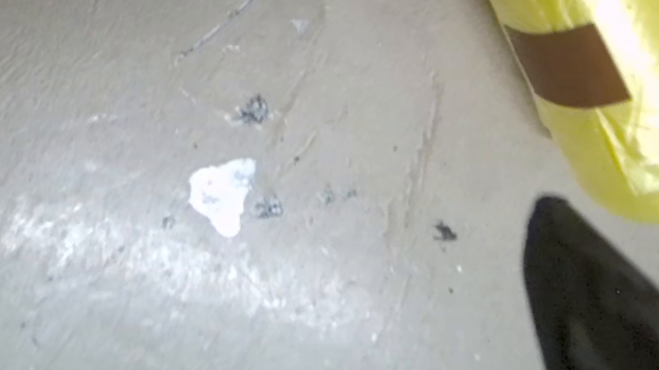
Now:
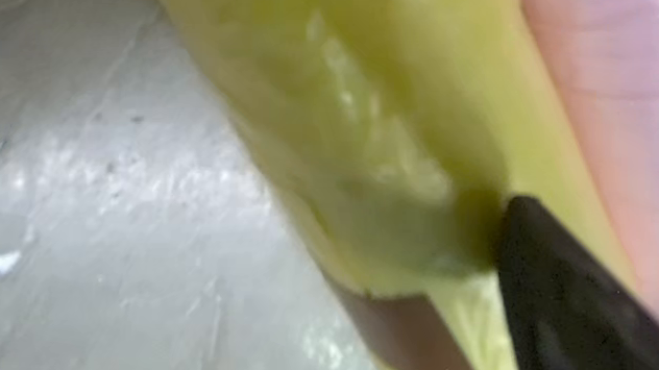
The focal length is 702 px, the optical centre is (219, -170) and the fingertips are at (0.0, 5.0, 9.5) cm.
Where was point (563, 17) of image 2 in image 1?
out of view
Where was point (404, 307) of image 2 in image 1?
[577, 37]
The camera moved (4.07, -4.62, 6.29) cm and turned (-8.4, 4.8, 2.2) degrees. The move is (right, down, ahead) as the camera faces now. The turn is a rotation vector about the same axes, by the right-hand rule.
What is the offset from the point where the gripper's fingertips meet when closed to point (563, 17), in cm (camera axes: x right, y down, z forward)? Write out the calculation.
In image 1: out of view, so can't triangulate
Estimated depth ≈ 10.5 cm
Right of the camera ≈ 5.2 cm
Down from the camera ≈ 2.6 cm
From the fingertips = (right, down, depth) − fingertips = (5.2, 2.6, 10.5) − (0.0, 5.0, 9.5) = (5.2, -2.4, 1.0) cm
Would the fingertips close on that exact spot? no
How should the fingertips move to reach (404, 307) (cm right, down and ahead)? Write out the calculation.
In image 1: (577, 37)
Lens distortion: small
With the camera's turn undone = (577, 37) rotated by (8.4, -4.8, -2.2) degrees = (502, -88)
Disparity in y = -88 − 307 = -395 px
Pixels from centre = -88 − (-170) = 82 px
Depth = (focal length × move down − pixels from centre × move ahead) / disparity = (702 × (-4.62) − 82 × 6.29) / (-395) = (-3243.24 − 515.78) / (-395) = -3759.02 / (-395) = 9.5 cm
Right of the camera ≈ 2.5 cm
Down from the camera ≈ 6.1 cm
From the fingertips = (right, down, depth) − fingertips = (2.5, 6.1, 9.5) − (0.0, 5.0, 9.5) = (2.5, 1.1, 0.0) cm
Would the fingertips close on that exact spot? maybe
